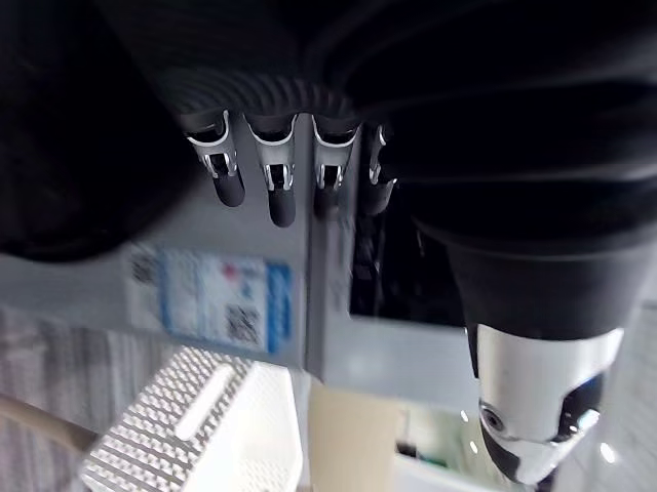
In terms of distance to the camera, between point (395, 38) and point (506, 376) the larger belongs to point (506, 376).
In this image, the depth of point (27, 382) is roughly fifty-nine centimetres.
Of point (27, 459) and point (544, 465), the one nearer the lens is point (544, 465).
